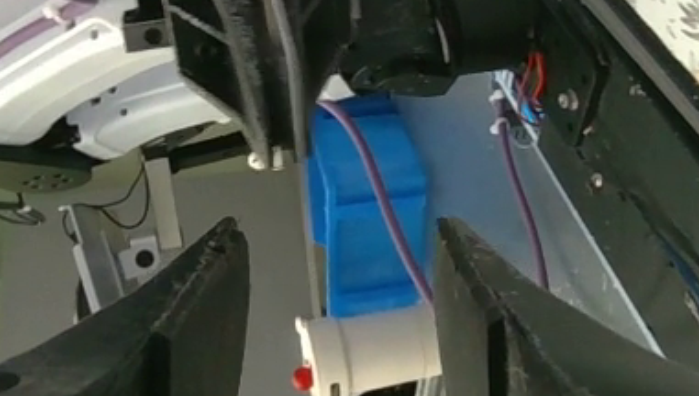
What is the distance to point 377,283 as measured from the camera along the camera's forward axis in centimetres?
93.0

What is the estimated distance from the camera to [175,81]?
1.753ft

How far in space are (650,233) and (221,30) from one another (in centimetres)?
32.0

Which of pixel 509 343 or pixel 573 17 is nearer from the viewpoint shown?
pixel 509 343

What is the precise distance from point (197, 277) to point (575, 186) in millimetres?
469

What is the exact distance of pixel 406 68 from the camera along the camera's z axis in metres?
0.51

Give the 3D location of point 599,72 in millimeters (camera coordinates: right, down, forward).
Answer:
(152, -77, 481)

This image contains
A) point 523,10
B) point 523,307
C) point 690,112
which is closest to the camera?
point 523,307

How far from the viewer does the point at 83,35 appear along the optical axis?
1.374ft

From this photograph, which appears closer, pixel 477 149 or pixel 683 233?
pixel 683 233

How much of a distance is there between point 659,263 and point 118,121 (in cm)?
35.9

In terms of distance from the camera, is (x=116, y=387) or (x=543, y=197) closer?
(x=116, y=387)

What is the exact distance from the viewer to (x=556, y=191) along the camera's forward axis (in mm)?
575

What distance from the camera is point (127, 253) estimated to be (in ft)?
3.28

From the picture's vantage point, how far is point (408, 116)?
92.0 cm

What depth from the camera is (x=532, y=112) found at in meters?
0.58

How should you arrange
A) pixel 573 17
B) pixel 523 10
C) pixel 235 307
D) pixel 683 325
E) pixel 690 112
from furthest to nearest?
pixel 523 10 > pixel 573 17 > pixel 683 325 > pixel 690 112 > pixel 235 307

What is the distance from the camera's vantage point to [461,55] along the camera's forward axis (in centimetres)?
54.0

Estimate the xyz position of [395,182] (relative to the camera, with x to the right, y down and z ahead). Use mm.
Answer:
(50, -18, 866)

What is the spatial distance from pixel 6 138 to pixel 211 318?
1.473ft

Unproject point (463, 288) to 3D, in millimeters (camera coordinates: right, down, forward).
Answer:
(15, 12, 106)

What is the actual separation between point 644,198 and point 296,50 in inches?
12.71

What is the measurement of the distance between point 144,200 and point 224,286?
0.90 metres
